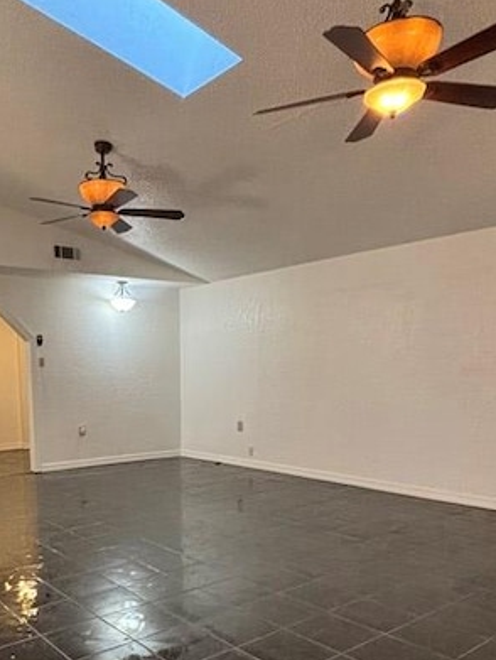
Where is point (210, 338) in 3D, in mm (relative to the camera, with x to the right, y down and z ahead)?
(-548, 182, 8053)

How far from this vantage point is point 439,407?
231 inches

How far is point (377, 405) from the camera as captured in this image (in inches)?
248

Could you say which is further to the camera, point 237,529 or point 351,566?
point 237,529

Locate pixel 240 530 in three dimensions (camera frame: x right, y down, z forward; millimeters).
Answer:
(-66, 1573, 4506)

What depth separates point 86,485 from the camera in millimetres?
6124

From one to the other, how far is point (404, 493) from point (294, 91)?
3.79 m

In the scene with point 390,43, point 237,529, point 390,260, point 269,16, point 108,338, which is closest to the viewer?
point 390,43

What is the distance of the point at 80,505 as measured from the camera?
17.1 ft

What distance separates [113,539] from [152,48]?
3.24m

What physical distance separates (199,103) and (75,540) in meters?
3.10

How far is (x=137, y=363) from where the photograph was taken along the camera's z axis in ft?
26.0

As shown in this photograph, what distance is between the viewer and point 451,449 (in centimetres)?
577

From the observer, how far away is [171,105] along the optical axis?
429cm

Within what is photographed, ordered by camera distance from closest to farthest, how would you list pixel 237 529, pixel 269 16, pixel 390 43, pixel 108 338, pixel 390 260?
pixel 390 43 → pixel 269 16 → pixel 237 529 → pixel 390 260 → pixel 108 338

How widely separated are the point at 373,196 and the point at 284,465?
3162 millimetres

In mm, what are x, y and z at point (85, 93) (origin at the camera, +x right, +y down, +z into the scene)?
(-1105, -1493, 4184)

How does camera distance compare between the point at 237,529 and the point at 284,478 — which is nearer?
the point at 237,529

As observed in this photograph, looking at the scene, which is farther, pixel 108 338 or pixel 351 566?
pixel 108 338

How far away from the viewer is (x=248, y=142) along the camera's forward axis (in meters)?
4.66

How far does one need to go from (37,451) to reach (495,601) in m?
5.24

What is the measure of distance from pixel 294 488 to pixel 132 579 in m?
3.05

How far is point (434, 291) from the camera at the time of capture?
6.02 metres
